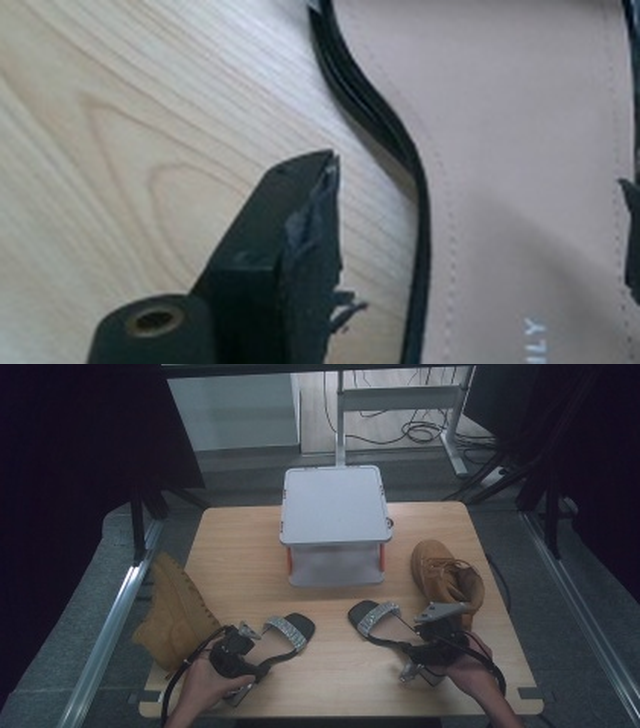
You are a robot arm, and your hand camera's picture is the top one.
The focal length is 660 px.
The distance between the lens and the sole near <501, 177> is 0.144 metres.
The estimated depth of pixel <595, 101> from the camera is 0.151 metres.
Measured from the camera, pixel <371, 131> is 0.169 metres away.
From the viewpoint, pixel <29, 289> is farther than pixel <441, 301> by approximately 0.050 metres.
The straight-line distance between the sole near <501, 177> and pixel <595, 101> is 0.032 metres.
